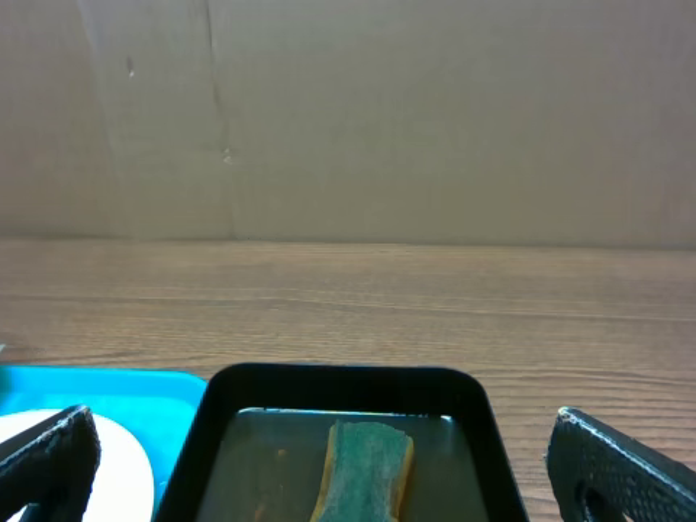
[request] in the cam frame, jaws up or down toward the sponge at [371, 450]
[reply] down
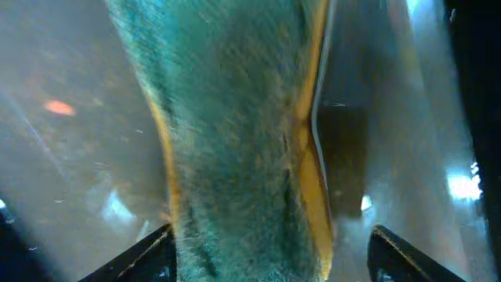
[request] in the cam frame, jaws up or down toward the sponge at [222, 37]
[reply] up
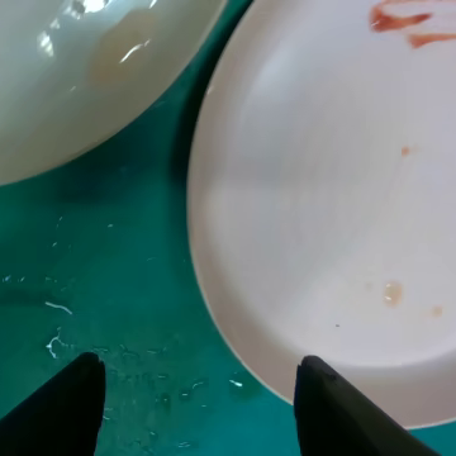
[request] in the cam frame, jaws up or down toward the plate at [394, 185]
[reply] up
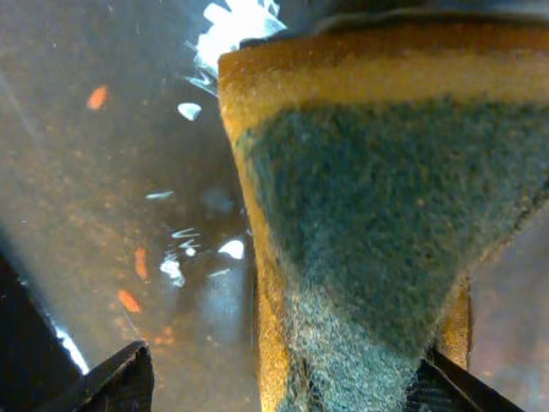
[request] in the cam frame, jaws up or down toward the sponge at [412, 127]
[reply] up
